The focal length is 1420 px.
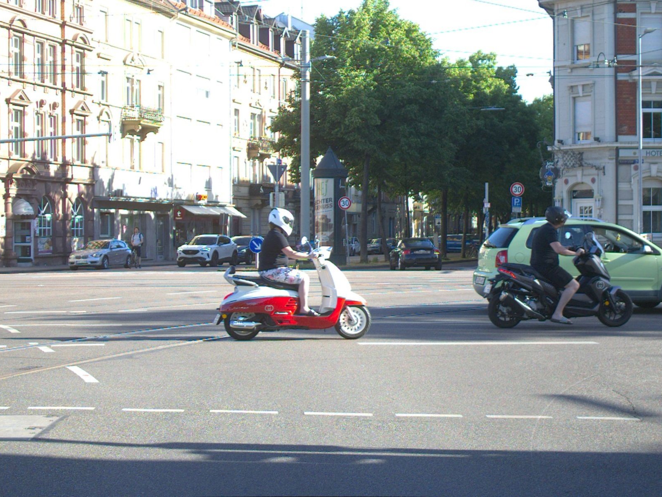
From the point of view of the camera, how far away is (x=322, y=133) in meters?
61.7

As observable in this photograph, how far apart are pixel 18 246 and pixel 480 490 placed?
61.3 meters

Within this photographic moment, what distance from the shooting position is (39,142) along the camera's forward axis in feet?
228

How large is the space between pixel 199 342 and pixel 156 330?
2152mm

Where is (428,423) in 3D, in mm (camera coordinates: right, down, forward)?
(728, 1297, 10581)

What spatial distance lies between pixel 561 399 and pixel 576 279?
7.45 m

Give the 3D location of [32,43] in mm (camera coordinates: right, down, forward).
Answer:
(-14610, -9940, 69115)

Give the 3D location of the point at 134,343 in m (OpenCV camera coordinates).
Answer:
(-2.32, 1.11, 16.70)

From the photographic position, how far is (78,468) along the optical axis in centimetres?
840

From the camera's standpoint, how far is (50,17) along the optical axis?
231 ft

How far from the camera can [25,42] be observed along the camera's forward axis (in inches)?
2689

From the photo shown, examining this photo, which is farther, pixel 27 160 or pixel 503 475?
pixel 27 160

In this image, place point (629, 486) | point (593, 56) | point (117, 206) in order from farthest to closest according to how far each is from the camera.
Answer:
1. point (117, 206)
2. point (593, 56)
3. point (629, 486)

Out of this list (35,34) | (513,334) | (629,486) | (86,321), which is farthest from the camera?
(35,34)

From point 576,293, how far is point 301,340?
4.35 metres

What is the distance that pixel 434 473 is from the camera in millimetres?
8617

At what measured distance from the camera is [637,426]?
10.7 meters

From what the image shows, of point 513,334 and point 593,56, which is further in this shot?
point 593,56

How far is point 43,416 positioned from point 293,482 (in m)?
3.04

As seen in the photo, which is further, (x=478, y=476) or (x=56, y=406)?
(x=56, y=406)

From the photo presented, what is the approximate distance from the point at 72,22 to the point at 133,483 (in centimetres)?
6695

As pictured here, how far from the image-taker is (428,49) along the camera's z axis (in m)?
68.8

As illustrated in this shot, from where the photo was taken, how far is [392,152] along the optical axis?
68.5 meters
